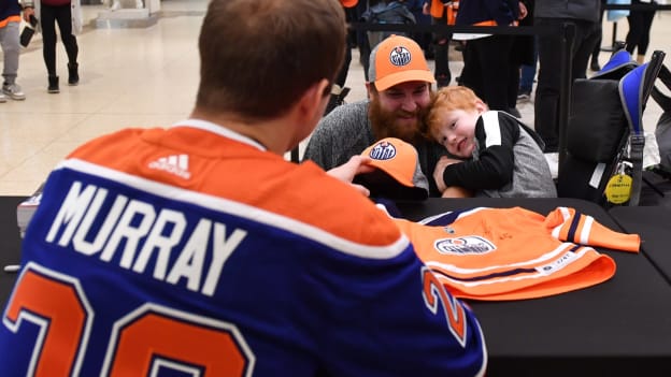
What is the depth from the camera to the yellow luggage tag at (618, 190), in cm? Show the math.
Edge pixels: (619, 173), (619, 204)
True span across the line of sight: about 9.8 cm
Apparent span = 204 - 173 = 31 px
Focal length: about 830 px
Distance from the camera = focal length * true span / apparent span = 830 * 9.8 / 31 = 262.4 cm
